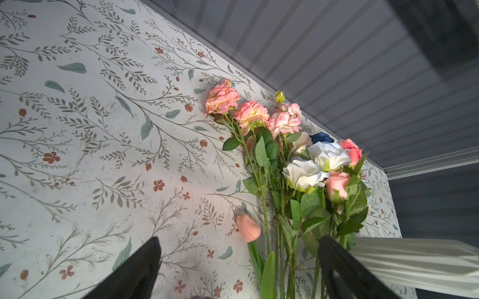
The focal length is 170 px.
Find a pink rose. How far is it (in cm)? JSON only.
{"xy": [251, 115], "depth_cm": 33.7}
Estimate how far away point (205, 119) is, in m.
0.344
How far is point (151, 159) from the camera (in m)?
0.267
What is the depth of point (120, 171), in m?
0.241
